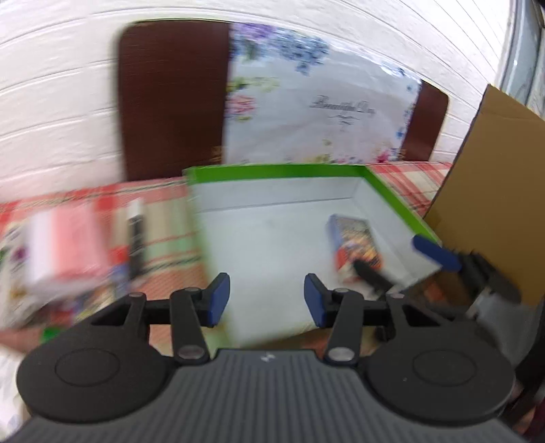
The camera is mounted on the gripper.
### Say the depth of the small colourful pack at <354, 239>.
31.4 cm

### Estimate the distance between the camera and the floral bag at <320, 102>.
41.5 cm

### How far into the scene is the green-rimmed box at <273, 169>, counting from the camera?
32.2 cm

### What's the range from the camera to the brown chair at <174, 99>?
31.6 cm

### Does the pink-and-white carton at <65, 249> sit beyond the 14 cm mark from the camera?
yes

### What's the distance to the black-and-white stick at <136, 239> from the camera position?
26.4 cm

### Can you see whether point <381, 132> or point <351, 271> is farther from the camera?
point <381, 132>

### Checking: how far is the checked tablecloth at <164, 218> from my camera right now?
31.2 cm

